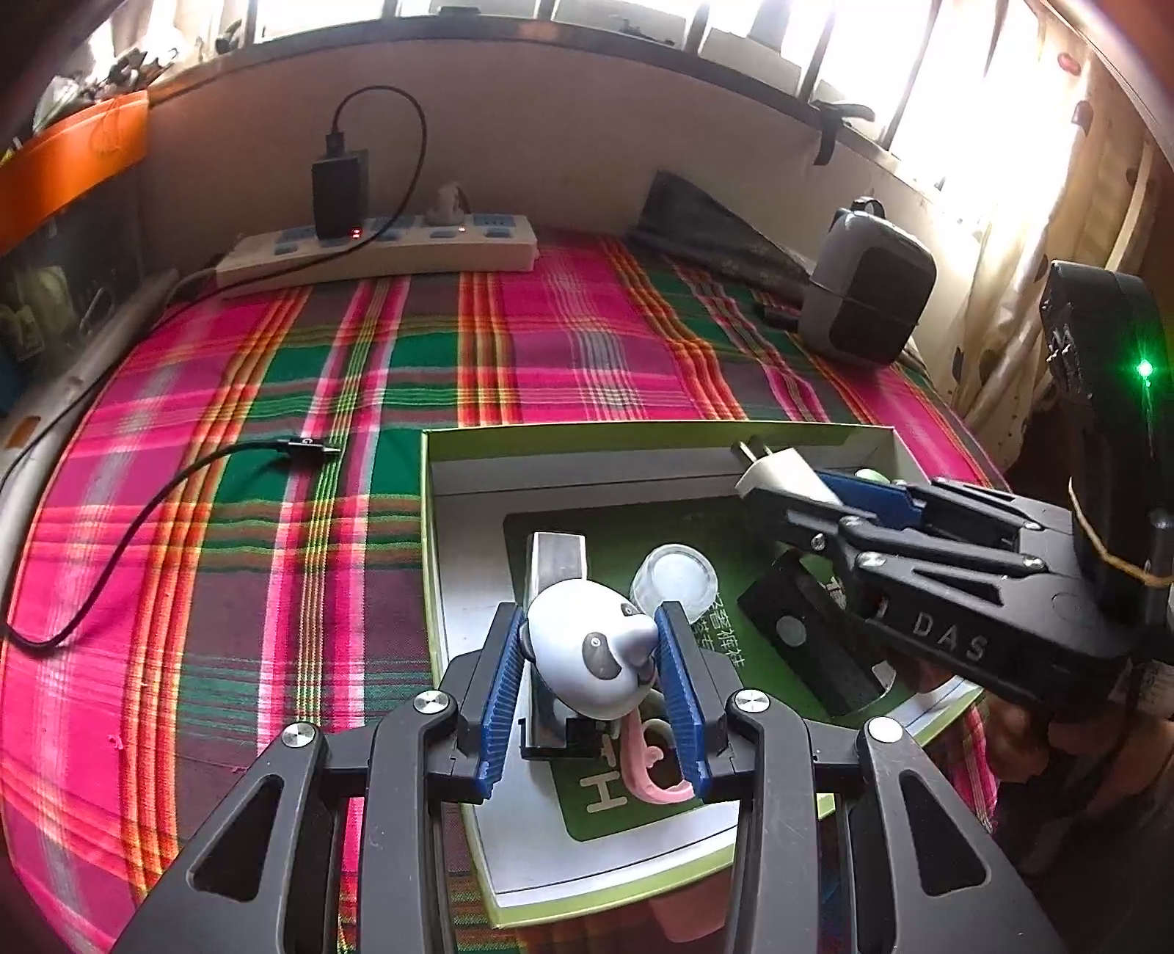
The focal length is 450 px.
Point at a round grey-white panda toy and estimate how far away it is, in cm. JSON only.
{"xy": [588, 657], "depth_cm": 10.3}
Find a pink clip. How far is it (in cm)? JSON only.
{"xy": [654, 760], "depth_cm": 11.1}
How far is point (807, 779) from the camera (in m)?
0.054
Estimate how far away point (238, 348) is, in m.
0.205
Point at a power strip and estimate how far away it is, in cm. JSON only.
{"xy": [382, 250], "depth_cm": 26.4}
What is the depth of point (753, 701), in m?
0.075
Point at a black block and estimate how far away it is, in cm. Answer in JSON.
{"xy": [800, 646], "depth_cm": 14.3}
